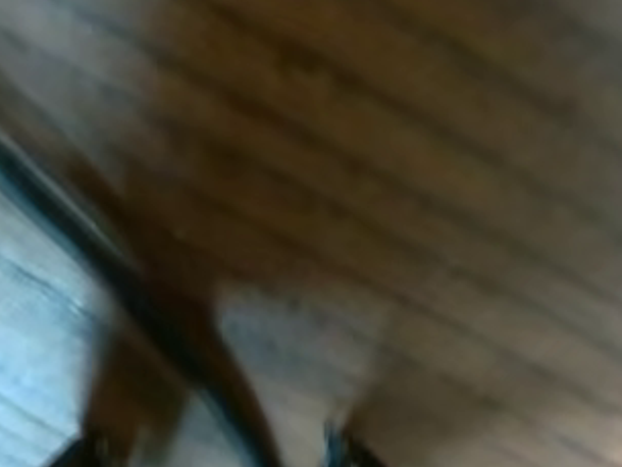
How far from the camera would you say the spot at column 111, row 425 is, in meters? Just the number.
0.090
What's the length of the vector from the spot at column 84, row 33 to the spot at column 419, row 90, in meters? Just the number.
0.035
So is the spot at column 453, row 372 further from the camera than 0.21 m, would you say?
no
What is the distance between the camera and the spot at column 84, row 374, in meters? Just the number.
0.085
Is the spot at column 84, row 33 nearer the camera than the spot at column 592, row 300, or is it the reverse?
spot at column 84, row 33
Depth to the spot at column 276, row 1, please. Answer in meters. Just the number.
0.065
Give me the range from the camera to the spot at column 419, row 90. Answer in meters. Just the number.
0.070
